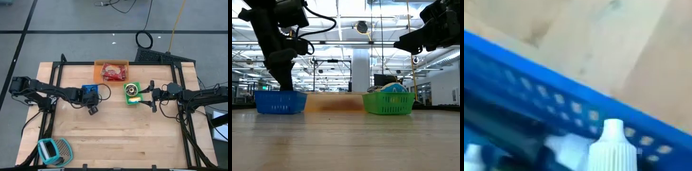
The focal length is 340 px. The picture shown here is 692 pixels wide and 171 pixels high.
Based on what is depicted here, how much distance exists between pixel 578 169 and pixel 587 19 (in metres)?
0.075

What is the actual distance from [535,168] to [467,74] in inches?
2.25

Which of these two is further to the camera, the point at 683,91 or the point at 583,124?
the point at 683,91

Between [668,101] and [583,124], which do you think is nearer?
[583,124]

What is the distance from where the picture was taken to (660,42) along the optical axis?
0.171 meters

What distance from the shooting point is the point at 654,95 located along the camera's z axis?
0.546 ft

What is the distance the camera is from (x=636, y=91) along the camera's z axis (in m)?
0.168

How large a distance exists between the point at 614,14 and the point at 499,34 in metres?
0.059

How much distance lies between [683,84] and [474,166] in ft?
0.349

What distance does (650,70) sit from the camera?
0.169 metres

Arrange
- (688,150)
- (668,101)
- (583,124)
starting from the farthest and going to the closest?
(668,101)
(583,124)
(688,150)

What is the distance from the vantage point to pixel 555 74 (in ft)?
0.382

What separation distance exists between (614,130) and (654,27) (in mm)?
86

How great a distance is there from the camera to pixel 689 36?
17.0 centimetres

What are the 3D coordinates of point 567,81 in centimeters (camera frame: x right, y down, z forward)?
(-0.4, -0.1, 11.6)

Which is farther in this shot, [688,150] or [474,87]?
[474,87]

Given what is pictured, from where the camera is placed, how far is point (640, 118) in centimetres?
10.9

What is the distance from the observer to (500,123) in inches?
6.12

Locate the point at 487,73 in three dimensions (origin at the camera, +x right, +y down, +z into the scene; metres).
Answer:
(-0.039, -0.005, 0.150)

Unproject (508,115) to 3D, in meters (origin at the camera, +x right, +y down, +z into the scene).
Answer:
(-0.032, 0.014, 0.159)

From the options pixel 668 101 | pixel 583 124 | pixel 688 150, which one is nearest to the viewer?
pixel 688 150

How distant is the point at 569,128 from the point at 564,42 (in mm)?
46

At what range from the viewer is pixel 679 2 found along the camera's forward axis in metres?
0.174
